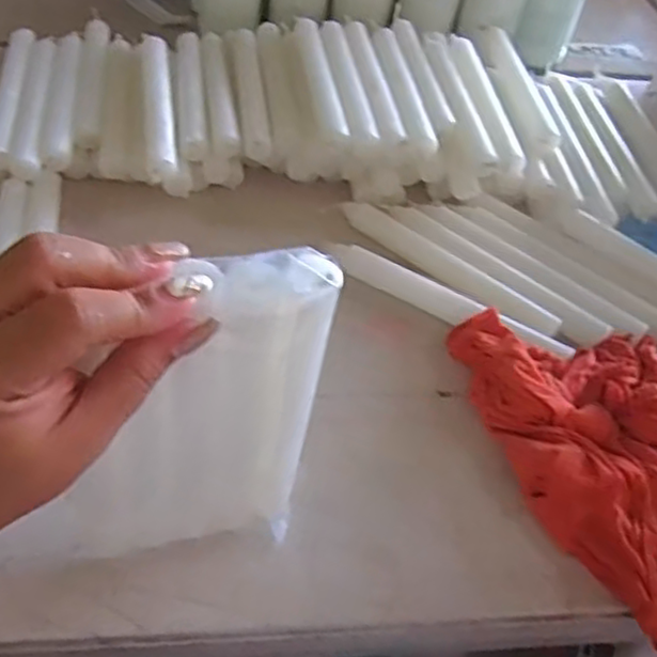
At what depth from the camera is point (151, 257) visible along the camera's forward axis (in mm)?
247

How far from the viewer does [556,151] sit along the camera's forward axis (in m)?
0.637

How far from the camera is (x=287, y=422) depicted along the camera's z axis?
1.071ft

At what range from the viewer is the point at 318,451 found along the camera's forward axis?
457 mm

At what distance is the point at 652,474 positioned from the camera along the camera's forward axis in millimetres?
440

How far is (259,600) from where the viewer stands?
0.395 m

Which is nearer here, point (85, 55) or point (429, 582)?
point (429, 582)

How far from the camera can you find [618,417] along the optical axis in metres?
0.469

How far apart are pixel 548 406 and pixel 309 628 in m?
0.200

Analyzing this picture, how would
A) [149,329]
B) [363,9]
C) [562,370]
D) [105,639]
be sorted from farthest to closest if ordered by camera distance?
1. [363,9]
2. [562,370]
3. [105,639]
4. [149,329]

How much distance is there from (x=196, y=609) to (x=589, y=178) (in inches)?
18.54

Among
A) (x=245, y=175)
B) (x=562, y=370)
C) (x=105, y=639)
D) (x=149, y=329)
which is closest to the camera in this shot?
(x=149, y=329)

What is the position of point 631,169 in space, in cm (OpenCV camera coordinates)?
(27.7, -14.6, 65.9)

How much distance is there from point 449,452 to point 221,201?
286mm

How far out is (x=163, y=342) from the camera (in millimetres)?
243

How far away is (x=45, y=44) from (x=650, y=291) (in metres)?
0.595

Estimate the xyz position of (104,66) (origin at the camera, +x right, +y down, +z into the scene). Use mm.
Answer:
(-211, -246, 659)

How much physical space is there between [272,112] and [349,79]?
0.073 m

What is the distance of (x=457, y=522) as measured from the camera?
0.444 meters

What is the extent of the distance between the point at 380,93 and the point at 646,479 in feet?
1.186

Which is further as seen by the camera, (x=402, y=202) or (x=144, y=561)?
(x=402, y=202)

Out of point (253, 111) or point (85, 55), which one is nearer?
point (253, 111)

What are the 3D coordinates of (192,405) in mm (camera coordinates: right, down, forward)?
(-58, 33, 302)
